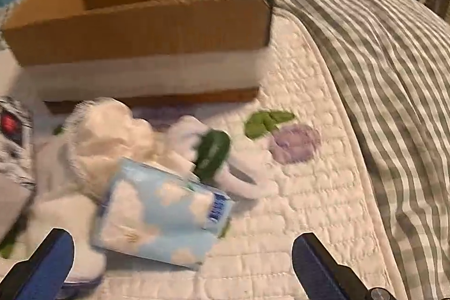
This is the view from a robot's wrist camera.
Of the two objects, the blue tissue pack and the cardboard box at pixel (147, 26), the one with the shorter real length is the blue tissue pack.
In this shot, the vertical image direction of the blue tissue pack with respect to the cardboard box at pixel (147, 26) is down.
